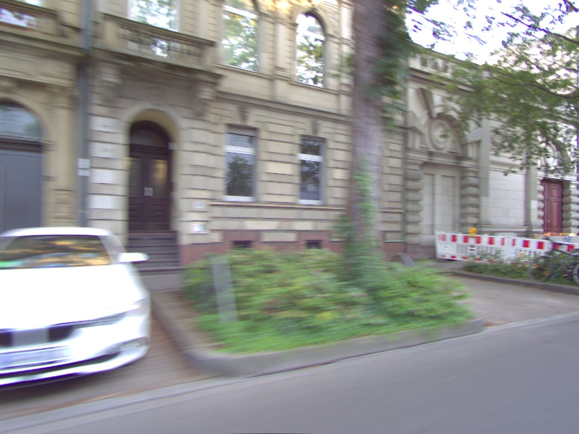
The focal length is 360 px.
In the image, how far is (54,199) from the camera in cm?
783

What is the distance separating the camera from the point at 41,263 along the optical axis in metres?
3.98

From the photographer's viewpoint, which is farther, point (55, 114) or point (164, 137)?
point (164, 137)

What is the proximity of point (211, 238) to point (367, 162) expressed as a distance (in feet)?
19.4

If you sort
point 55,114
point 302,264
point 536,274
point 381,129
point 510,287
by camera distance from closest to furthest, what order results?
point 381,129 < point 302,264 < point 55,114 < point 510,287 < point 536,274

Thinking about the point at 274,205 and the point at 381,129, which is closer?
the point at 381,129

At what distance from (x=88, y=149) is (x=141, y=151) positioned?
2.18 metres

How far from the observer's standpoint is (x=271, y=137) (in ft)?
35.8

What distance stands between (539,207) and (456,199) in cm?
679

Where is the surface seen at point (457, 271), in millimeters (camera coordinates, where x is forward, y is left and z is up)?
(10983, -5057, -1572)

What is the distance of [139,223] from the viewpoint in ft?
33.9

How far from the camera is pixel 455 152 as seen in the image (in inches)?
620

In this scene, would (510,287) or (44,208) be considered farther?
(510,287)

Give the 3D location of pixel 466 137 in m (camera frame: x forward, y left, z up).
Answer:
(15.49, -7.48, 3.22)

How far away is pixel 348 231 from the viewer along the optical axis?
16.9ft

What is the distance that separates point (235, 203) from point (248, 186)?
2955mm

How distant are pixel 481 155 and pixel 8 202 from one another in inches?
665

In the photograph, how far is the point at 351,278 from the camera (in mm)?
5118

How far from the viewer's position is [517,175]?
17598mm

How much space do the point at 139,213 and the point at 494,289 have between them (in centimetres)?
960

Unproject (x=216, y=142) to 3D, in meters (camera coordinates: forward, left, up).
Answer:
(10.00, 2.07, 2.03)

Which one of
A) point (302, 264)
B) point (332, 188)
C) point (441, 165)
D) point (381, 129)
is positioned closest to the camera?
point (381, 129)

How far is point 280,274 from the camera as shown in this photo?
4906 mm
